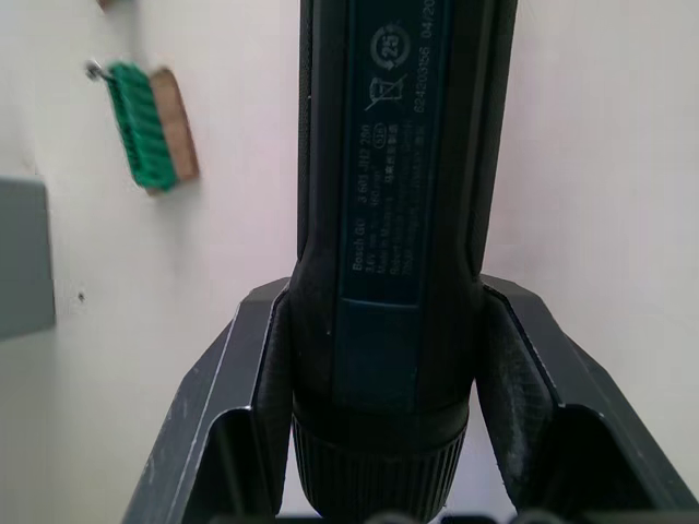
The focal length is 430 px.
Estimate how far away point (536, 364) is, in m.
0.06
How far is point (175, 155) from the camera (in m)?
0.16
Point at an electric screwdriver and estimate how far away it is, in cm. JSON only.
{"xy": [404, 76], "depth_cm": 6.1}
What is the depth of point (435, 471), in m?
0.08
